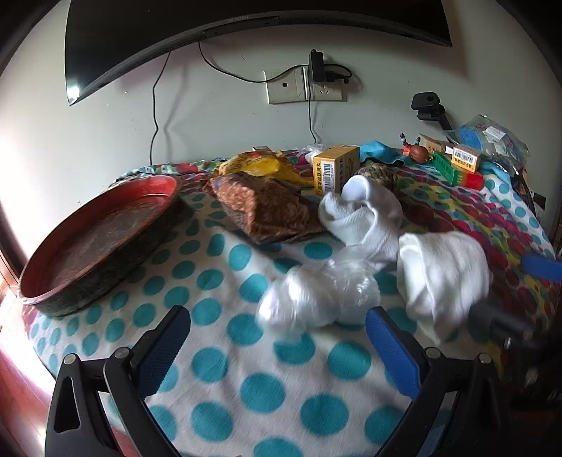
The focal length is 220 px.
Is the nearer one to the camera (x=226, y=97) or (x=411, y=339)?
(x=411, y=339)

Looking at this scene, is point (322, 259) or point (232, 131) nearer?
point (322, 259)

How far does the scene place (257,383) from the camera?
102 mm

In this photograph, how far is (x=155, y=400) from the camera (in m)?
0.090

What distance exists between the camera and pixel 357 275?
117mm

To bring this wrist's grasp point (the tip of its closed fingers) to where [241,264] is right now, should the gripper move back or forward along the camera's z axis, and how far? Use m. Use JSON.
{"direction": "forward", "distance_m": 0.048}

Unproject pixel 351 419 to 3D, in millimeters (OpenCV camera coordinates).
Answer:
(38, 90, 78)

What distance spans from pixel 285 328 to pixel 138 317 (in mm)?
121

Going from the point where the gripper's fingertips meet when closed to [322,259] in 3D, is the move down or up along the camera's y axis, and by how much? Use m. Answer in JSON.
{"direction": "up", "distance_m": 0.020}

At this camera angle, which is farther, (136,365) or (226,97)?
(226,97)

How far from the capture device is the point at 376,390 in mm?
87

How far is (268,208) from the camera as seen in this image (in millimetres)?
160

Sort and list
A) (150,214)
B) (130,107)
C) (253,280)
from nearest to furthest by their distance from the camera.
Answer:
(253,280), (150,214), (130,107)

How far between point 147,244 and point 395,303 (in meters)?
0.227

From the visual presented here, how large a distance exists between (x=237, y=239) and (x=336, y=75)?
423 mm

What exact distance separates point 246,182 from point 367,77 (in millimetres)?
453

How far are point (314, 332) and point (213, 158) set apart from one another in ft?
1.612

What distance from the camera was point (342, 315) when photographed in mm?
118

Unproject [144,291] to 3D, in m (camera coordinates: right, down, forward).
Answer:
(-0.120, 0.045, 0.166)

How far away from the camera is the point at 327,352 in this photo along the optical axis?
0.368ft

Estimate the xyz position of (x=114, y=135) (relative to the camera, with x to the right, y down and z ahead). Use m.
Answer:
(-0.461, -0.303, 0.425)

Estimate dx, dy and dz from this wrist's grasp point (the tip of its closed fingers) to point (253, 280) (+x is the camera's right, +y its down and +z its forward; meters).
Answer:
(-0.018, -0.005, 0.034)

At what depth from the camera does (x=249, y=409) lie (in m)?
0.090

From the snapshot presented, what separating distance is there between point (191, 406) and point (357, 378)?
0.095 metres

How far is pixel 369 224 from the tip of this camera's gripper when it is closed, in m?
0.077

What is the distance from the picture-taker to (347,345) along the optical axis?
0.113 metres

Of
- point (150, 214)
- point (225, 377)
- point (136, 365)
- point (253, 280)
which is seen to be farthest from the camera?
point (150, 214)
